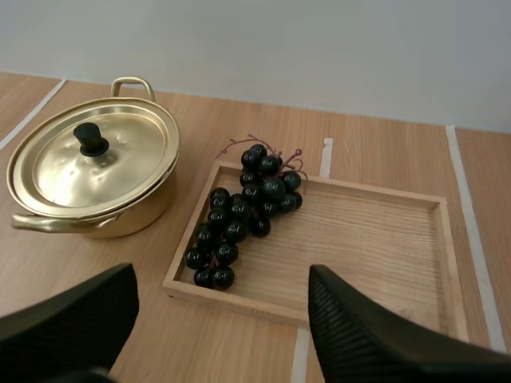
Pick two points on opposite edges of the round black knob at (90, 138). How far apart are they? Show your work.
Real size ≈ 3.3 cm
Opposite edges: (85, 123), (97, 156)
Size in the image = √((97 − 85)² + (156 − 123)²) = 35 px
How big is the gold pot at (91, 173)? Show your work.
Real size ≈ 16.9 cm
Opposite edges: (12, 222), (176, 126)
Size in the image = √((176 − 12)² + (222 − 126)²) = 190 px
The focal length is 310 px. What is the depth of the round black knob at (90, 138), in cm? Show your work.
Distance from the camera = focal length × real size / size in the image = 310 × 3.3 / 35 = 29.2 cm
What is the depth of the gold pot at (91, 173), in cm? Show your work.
Distance from the camera = focal length × real size / size in the image = 310 × 16.9 / 190 = 27.6 cm
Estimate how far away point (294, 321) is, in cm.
27.0
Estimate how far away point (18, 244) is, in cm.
33.4
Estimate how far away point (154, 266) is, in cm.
31.6
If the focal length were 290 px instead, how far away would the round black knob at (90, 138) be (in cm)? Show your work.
Distance from the camera = focal length × real size / size in the image = 290 × 3.3 / 35 = 27.3 cm
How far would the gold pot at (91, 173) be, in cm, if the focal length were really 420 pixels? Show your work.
Distance from the camera = focal length × real size / size in the image = 420 × 16.9 / 190 = 37.4 cm
